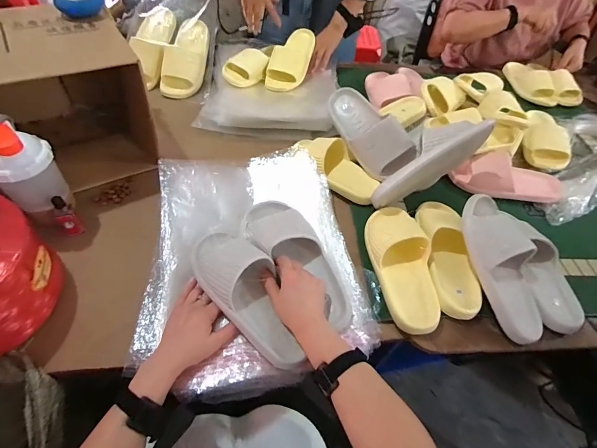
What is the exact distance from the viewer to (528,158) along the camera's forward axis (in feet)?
2.97

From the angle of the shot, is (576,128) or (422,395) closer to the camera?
(576,128)

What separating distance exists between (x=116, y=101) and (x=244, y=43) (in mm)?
536

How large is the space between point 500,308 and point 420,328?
14.7cm

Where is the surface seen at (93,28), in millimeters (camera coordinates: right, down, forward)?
(-398, -379, 656)

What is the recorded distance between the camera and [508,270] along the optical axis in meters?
0.61

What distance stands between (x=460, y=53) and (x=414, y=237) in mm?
1158

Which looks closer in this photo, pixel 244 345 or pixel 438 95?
pixel 244 345

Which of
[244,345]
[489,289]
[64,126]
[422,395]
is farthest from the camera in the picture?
[422,395]

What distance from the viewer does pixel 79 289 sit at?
0.57 m

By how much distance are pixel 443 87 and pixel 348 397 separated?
32.25 inches

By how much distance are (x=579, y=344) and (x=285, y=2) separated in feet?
3.75

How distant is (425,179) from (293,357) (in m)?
0.46

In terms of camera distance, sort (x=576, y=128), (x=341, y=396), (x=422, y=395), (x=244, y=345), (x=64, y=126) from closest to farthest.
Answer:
(x=341, y=396) → (x=244, y=345) → (x=64, y=126) → (x=576, y=128) → (x=422, y=395)

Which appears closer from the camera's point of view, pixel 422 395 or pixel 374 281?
pixel 374 281

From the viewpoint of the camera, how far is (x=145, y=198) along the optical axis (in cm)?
70.9

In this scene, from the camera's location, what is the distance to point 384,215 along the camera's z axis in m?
0.69

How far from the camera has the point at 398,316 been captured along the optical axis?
1.877 ft

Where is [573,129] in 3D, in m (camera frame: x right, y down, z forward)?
(0.845, -0.291, 1.032)

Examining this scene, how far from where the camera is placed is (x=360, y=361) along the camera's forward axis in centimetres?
46.2

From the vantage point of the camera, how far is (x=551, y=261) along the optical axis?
673 millimetres

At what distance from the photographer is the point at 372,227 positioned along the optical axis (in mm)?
666
